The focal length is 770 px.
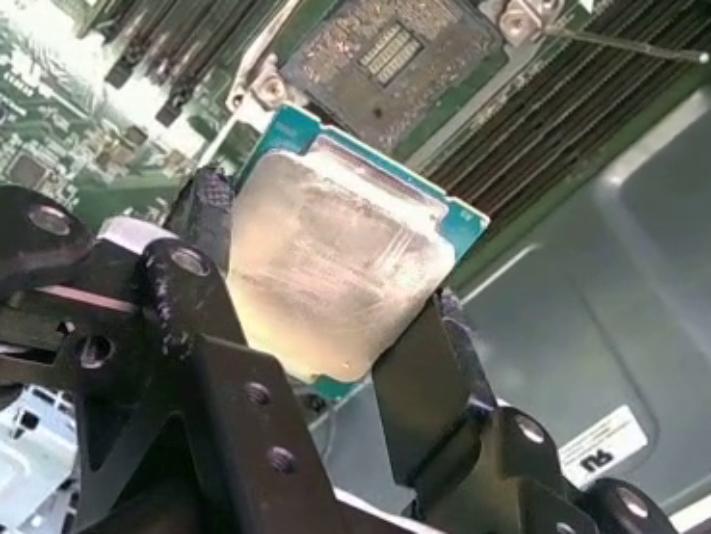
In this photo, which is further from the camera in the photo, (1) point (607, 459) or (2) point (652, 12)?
(2) point (652, 12)

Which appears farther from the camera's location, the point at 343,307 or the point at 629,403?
the point at 629,403

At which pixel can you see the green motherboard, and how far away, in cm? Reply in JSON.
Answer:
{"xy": [51, 4], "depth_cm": 25.1}

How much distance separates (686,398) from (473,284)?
0.117 meters

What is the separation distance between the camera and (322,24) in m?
0.260

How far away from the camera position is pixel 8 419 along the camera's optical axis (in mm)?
239

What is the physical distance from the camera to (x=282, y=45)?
10.34 inches

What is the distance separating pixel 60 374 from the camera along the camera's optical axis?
0.327 feet

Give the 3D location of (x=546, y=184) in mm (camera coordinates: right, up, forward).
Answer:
(71, 31, 299)

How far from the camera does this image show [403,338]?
15.2cm

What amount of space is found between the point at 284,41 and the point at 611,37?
11.1cm

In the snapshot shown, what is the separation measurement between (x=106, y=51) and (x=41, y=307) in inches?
7.37

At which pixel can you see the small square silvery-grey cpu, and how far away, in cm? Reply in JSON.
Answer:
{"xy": [340, 268], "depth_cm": 14.4}

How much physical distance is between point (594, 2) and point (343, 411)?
186 mm

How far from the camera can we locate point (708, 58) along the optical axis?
11.03 inches

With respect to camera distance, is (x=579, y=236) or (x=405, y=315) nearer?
(x=405, y=315)

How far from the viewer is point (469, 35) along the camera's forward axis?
10.48 inches

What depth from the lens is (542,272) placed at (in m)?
0.294

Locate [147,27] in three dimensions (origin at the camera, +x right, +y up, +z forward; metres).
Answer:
(-0.069, 0.080, 0.254)
